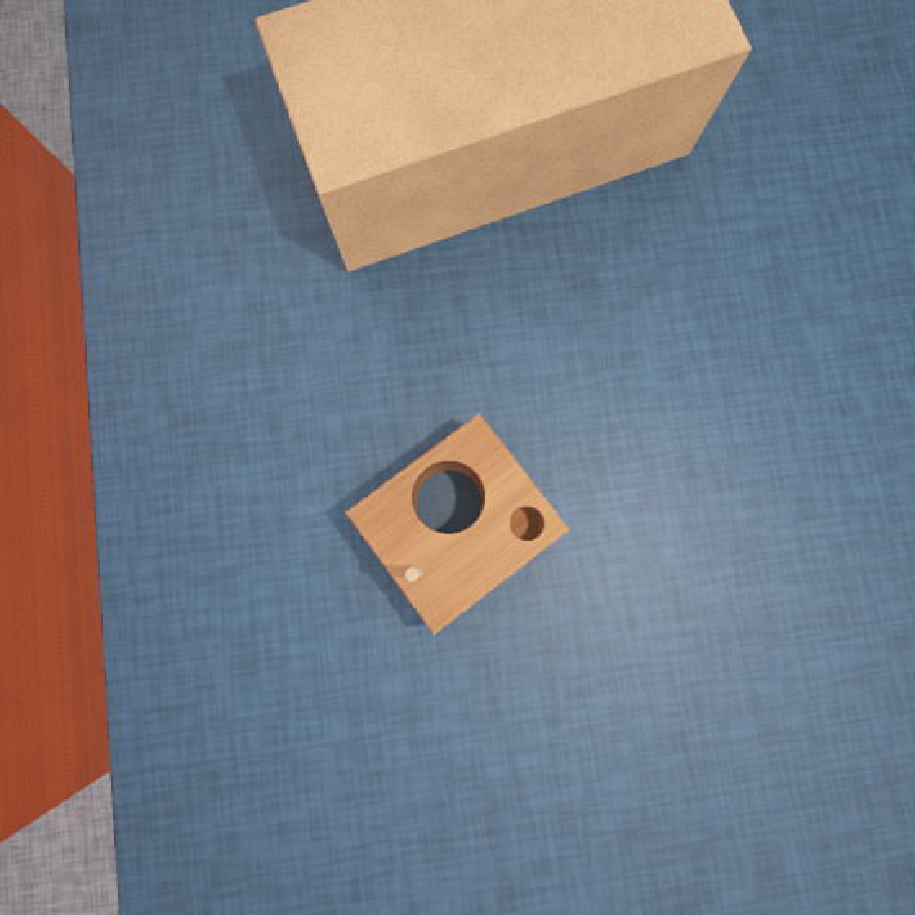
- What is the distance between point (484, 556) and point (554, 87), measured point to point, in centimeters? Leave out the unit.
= 19.2
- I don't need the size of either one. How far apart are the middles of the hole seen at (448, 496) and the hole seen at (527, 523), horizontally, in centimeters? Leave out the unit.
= 3.5
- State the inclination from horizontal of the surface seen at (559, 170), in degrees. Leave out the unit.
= 90
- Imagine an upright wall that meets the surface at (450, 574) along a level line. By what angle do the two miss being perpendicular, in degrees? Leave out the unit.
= 0
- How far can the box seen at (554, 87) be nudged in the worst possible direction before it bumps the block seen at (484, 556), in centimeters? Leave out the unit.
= 9.7
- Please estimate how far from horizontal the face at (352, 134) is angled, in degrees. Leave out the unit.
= 0
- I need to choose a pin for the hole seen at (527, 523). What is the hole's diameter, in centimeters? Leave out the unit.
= 1.5
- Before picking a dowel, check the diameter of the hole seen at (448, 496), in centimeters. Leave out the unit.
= 3.1
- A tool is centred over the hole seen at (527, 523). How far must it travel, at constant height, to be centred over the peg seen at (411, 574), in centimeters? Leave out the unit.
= 5.0
